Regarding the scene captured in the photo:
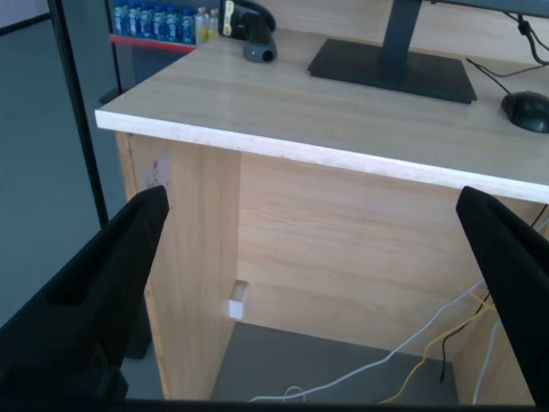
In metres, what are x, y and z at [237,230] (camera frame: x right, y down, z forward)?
(-0.098, 0.065, 0.986)

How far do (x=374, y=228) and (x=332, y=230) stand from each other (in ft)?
0.346

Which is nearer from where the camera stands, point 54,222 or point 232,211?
point 232,211

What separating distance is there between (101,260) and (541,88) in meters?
0.658

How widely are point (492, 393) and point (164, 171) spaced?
0.976 meters

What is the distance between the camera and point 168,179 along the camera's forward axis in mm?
489

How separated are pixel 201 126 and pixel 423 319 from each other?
946 mm

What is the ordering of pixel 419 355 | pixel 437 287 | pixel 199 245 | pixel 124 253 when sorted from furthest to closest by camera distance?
pixel 419 355 > pixel 437 287 > pixel 199 245 > pixel 124 253

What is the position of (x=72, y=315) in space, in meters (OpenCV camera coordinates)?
(-0.041, 0.022, 0.077)

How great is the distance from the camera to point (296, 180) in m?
0.892

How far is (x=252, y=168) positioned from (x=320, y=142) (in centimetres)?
53.6

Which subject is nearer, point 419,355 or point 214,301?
point 214,301

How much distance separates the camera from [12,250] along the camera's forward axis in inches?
59.67

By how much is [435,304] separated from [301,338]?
0.416 metres

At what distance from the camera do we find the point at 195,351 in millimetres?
760

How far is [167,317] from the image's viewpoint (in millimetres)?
568

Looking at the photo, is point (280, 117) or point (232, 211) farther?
point (232, 211)

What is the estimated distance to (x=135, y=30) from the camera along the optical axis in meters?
1.490

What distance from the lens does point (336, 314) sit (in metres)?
1.114

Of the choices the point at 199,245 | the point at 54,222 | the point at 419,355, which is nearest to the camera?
the point at 199,245

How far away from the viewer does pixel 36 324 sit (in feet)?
0.240

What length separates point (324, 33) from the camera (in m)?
0.682

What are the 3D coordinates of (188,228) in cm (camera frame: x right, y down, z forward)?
(-13.5, 3.6, 59.3)
